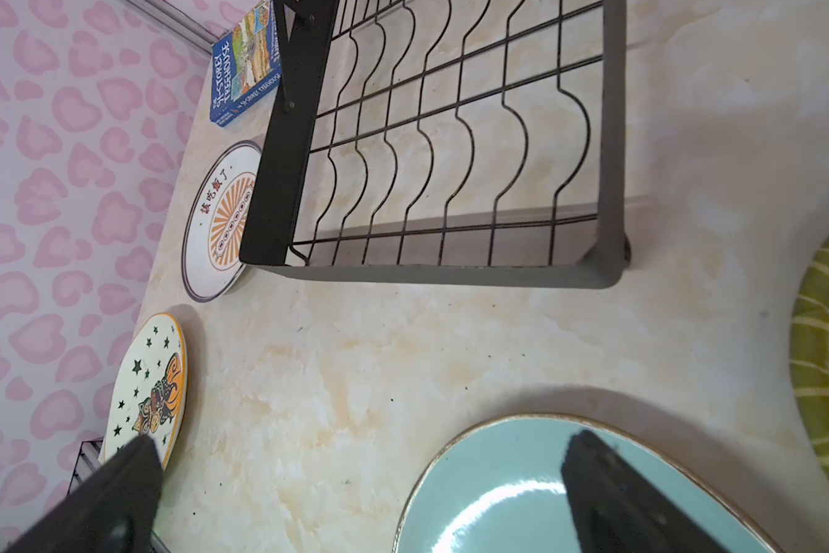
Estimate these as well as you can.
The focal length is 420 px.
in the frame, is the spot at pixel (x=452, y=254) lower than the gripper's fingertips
no
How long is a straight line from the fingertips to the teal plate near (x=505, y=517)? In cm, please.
17.8 cm
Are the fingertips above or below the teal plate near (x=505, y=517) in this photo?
above
